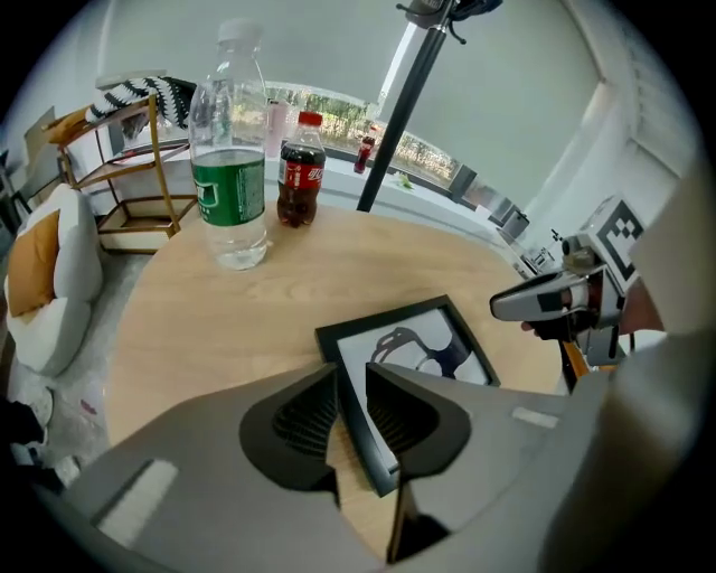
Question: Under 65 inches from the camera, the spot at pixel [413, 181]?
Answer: yes

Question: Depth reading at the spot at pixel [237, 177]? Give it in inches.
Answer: Somewhere near 3.9 inches.

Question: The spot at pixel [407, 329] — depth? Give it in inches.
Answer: I'd estimate 7.2 inches.

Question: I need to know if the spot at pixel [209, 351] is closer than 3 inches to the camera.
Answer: no

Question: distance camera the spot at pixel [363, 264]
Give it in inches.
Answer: Estimated at 9.5 inches.

